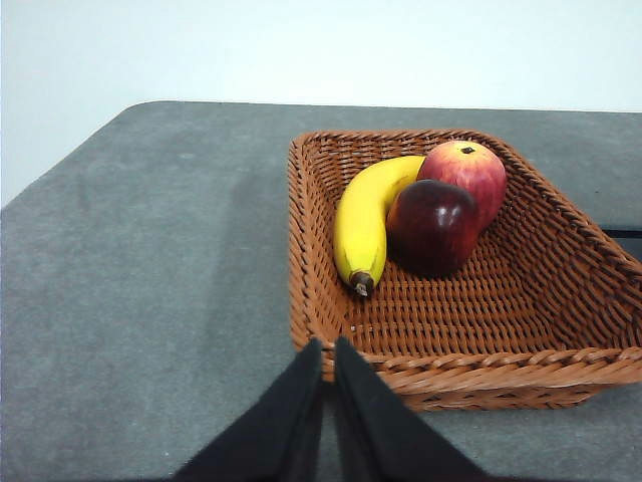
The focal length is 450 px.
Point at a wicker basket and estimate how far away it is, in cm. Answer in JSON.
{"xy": [562, 302], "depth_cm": 28.5}
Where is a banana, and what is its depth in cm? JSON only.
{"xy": [363, 215], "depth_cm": 32.0}
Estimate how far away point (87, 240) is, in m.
0.37
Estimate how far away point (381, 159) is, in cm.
43.0
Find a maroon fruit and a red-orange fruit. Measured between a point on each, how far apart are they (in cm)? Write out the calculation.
Maroon fruit: at (433, 226), depth ≈ 29.7 cm
Red-orange fruit: at (466, 171), depth ≈ 33.5 cm
Gap in the image plane ≈ 5.3 cm
Depth gap = 33.5 - 29.7 = 3.8 cm
Straight-line distance = sqrt(gap in the image plane^2 + depth gap^2) = sqrt(5.3^2 + 3.8^2) = 6.5 cm
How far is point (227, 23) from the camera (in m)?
0.64
